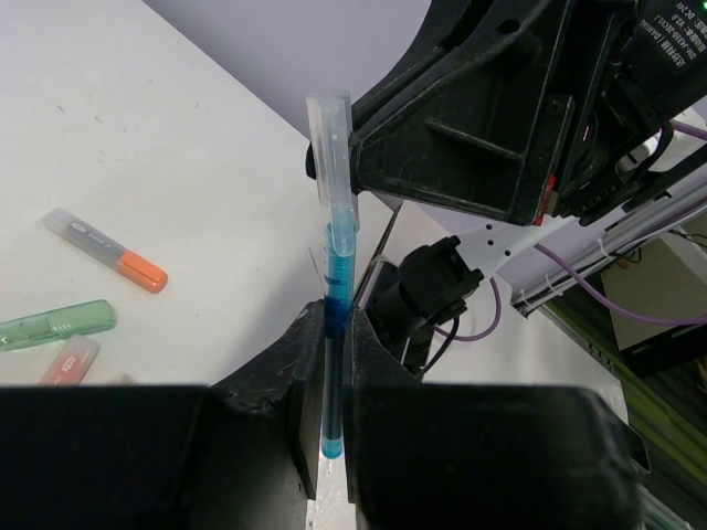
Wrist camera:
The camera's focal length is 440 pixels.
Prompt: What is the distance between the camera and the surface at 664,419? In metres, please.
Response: Approx. 2.756 metres

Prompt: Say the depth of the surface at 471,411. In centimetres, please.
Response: Approx. 3.3 centimetres

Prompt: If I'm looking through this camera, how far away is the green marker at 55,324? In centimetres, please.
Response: Approx. 34.6 centimetres

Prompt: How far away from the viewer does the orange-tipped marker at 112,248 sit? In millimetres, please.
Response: Approx. 405 millimetres

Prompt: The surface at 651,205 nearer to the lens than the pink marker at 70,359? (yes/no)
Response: No

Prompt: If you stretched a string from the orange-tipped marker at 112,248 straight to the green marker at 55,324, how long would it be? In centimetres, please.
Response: Approx. 8.8 centimetres

